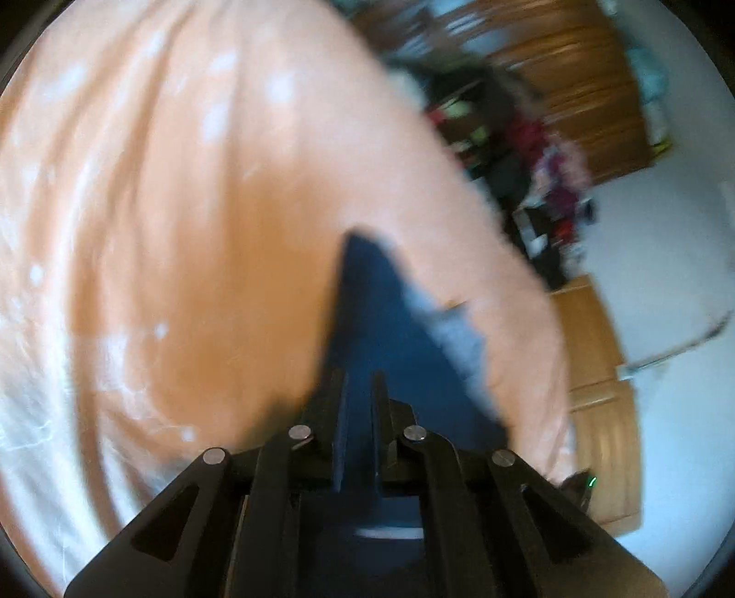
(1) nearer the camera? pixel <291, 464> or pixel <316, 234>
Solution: Going with pixel <291, 464>.
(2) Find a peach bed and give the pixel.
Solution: <184, 221>
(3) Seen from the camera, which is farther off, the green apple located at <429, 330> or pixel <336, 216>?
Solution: I can't find the green apple in this picture.
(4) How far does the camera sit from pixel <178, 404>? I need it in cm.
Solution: Around 10.3cm.
